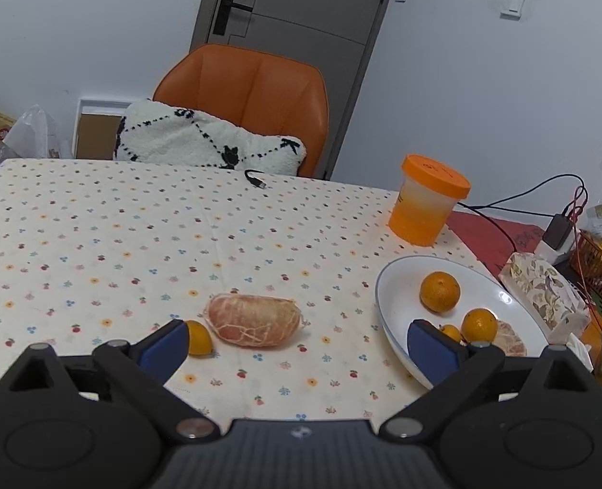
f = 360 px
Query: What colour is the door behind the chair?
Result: The door is grey.
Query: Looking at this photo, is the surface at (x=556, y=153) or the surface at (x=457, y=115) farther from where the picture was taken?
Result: the surface at (x=457, y=115)
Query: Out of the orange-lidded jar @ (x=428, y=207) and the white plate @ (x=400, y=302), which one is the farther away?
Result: the orange-lidded jar
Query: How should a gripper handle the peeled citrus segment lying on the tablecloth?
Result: Gently, to avoid squashing it.
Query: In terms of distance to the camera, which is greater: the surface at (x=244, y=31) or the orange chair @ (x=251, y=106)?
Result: the surface at (x=244, y=31)
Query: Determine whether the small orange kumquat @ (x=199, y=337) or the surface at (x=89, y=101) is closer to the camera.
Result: the small orange kumquat @ (x=199, y=337)
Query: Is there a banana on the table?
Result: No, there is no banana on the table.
